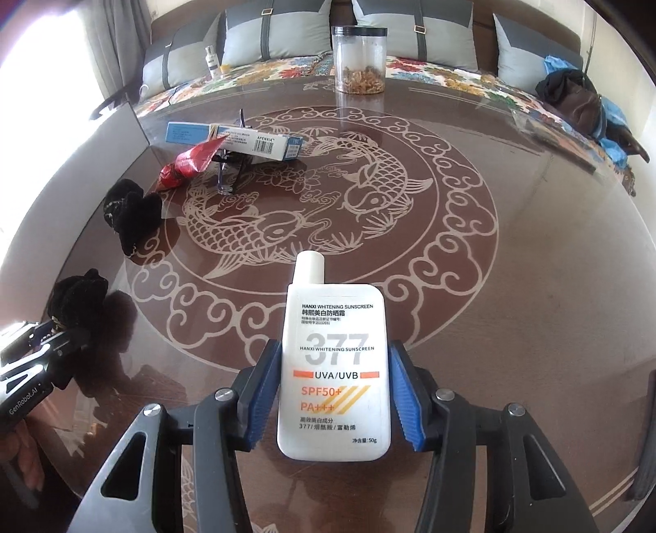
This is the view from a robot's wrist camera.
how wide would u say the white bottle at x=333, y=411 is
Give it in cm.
4.5 cm.

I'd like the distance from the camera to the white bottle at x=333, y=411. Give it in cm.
9.3 cm.

